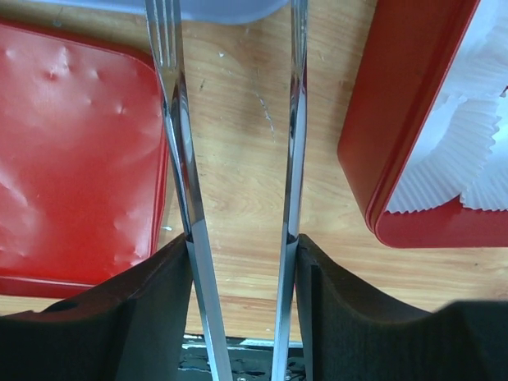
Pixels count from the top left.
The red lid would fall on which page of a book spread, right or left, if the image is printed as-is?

left

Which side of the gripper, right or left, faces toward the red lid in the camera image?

left

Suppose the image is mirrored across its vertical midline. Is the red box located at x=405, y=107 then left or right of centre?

left

